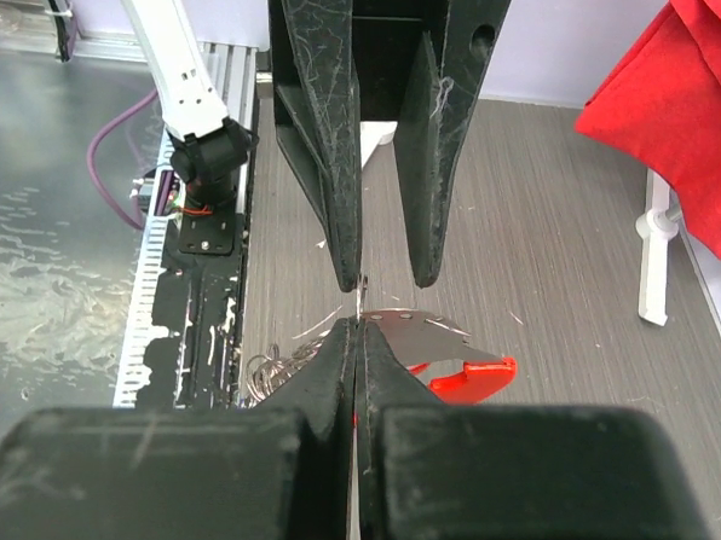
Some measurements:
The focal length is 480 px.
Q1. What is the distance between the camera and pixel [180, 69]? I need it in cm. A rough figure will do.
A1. approximately 49cm

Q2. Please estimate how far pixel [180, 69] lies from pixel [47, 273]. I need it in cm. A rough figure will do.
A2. approximately 31cm

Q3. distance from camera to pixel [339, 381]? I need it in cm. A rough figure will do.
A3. approximately 9cm

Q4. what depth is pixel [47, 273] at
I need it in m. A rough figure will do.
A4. approximately 0.59m

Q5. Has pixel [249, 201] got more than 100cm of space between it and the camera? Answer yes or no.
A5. no

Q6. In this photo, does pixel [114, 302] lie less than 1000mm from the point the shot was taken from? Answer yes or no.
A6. yes

